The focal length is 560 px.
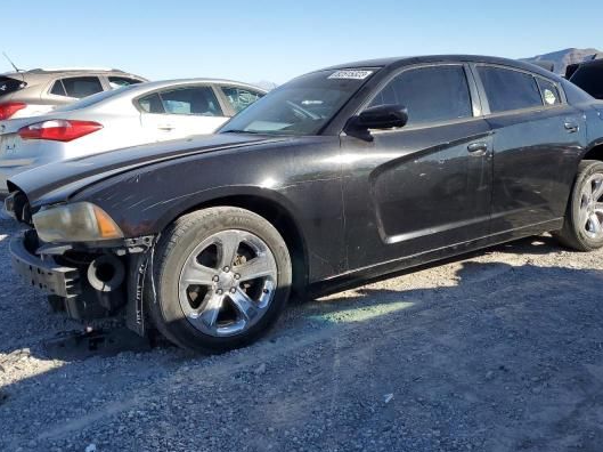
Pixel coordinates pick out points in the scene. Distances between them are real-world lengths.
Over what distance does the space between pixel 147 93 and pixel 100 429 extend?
4298 millimetres

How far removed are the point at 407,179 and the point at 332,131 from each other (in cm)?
55

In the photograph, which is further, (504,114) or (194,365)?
(504,114)

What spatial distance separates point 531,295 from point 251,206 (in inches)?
75.5

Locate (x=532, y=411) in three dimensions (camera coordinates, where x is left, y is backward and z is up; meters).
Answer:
(-0.96, -2.28, -0.77)

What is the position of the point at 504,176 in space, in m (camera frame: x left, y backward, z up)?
(-1.43, -3.85, 0.35)

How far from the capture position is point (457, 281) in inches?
154

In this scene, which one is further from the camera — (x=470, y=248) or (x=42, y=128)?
(x=42, y=128)

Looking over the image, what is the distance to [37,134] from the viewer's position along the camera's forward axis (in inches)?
209

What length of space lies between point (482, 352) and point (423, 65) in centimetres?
201

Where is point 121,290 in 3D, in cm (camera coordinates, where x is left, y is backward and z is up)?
(91, -286, -33)

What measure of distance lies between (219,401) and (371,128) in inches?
70.5

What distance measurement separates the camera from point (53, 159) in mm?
5208

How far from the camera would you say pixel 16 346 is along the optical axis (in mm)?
3214

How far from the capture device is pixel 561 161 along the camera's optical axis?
13.6 ft

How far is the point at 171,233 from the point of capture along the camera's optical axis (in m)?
2.78

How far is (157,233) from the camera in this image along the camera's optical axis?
2770 mm

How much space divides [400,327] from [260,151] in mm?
1278

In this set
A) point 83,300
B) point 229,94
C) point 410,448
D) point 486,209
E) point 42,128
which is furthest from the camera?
point 229,94

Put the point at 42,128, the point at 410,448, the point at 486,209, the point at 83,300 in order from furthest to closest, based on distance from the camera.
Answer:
the point at 42,128 > the point at 486,209 > the point at 83,300 > the point at 410,448

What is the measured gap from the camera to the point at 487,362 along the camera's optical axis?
2710mm

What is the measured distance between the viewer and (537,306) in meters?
3.37

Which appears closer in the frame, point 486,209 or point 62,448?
point 62,448
